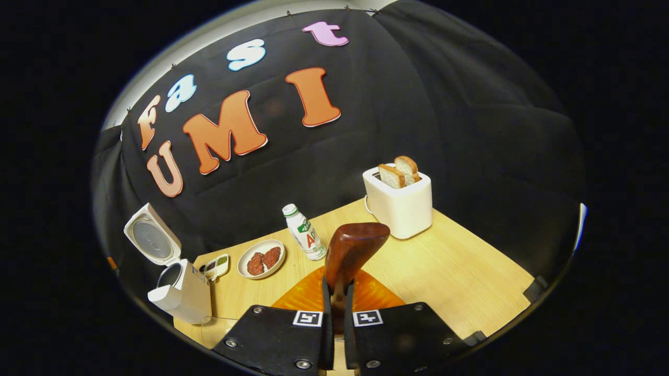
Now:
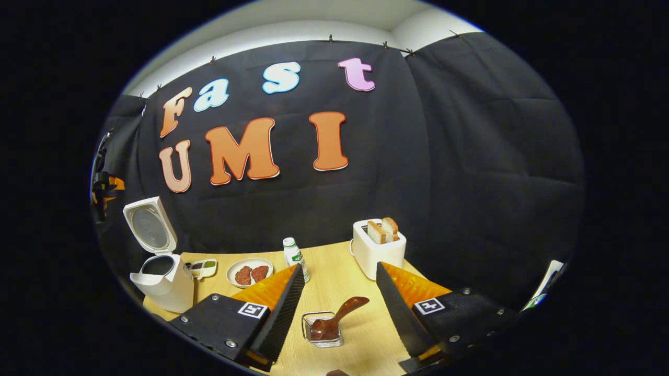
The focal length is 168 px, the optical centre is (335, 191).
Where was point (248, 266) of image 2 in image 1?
[259, 252]
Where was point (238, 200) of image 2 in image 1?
[233, 182]
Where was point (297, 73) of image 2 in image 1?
[261, 46]
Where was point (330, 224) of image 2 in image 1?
[337, 183]
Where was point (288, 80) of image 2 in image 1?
[254, 54]
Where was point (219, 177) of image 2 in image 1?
[208, 165]
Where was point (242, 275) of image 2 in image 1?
[254, 264]
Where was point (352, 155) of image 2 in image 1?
[343, 105]
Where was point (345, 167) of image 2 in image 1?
[339, 117]
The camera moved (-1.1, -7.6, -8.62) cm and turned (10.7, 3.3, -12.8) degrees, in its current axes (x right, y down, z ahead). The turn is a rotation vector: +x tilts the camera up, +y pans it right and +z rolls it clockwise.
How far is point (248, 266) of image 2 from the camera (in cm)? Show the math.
In image 1: (259, 252)
Lens distortion: too large to triangulate
Depth by eye ~ 55.2 cm
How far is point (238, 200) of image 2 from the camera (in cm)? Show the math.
In image 1: (233, 182)
Lens distortion: too large to triangulate
Depth by eye ~ 69.3 cm
